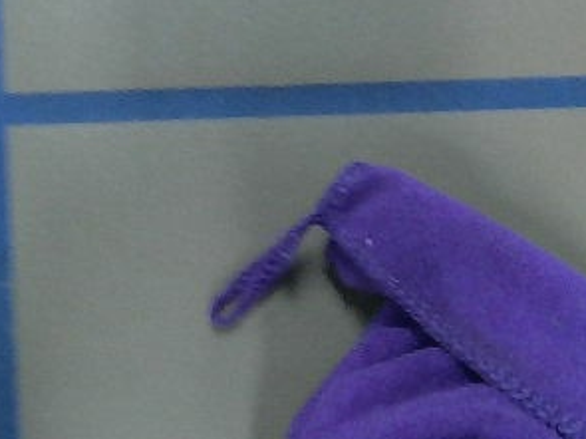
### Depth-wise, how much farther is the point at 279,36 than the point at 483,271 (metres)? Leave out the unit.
0.050

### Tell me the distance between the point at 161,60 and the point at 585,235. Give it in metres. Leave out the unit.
0.161

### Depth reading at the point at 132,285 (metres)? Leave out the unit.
0.317

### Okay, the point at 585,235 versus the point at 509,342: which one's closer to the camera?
point at 509,342

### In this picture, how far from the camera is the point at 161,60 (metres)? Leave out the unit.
0.322

